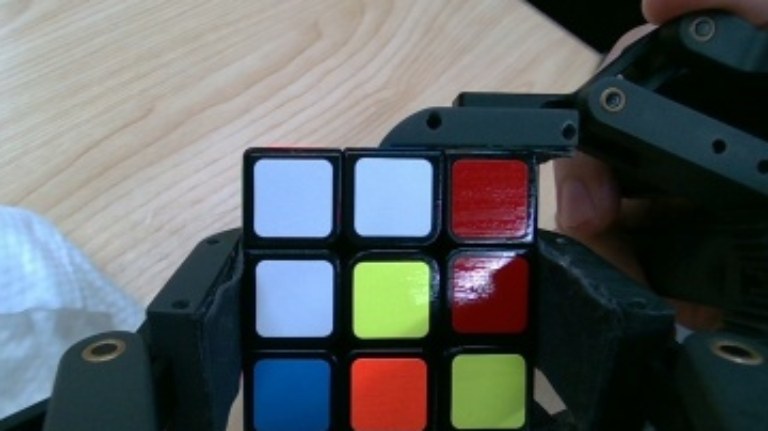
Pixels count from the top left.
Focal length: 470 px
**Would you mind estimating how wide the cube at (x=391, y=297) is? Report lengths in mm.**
15 mm

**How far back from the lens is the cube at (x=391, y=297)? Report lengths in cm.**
8.9 cm

